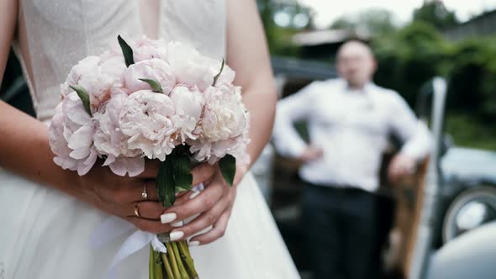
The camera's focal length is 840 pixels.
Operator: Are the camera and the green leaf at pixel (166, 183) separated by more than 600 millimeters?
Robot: Yes
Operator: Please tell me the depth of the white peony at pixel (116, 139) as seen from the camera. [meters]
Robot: I'd say 1.06 meters.
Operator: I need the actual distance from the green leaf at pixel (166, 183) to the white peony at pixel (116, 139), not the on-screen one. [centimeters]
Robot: Straight line: 9 centimeters.
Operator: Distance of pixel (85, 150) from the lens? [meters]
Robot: Close to 1.08 meters.
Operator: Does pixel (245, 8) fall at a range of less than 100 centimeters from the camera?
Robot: No
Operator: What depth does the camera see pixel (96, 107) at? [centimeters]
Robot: I'd say 108 centimeters.
